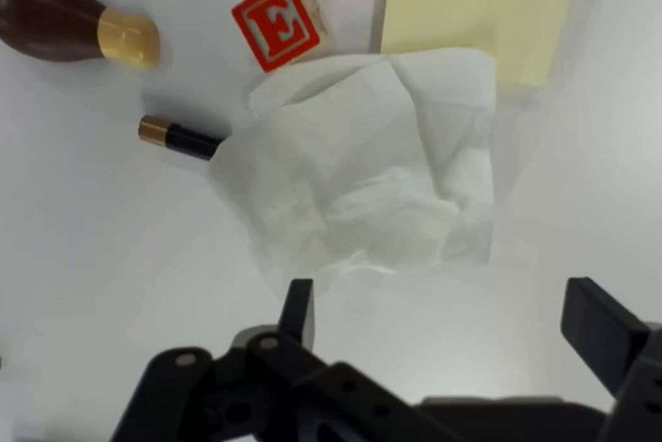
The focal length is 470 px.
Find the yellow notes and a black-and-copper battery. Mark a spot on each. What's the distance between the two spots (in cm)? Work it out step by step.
Yellow notes: at (474, 38), depth ~ 21.3 cm
Black-and-copper battery: at (180, 138), depth ~ 24.9 cm
Difference in the image plane ~ 15.2 cm
Depth difference = 24.9 - 21.3 = 3.6 cm
Total distance = sqrt(difference in the image plane**2 + depth difference**2) = sqrt(15.2**2 + 3.6**2) = 15.6 cm
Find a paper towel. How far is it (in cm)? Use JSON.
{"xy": [377, 166], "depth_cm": 24.2}
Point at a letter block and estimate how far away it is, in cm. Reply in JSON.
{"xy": [277, 29], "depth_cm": 20.1}
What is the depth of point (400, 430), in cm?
7.8
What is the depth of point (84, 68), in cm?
25.2
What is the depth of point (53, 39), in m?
0.23
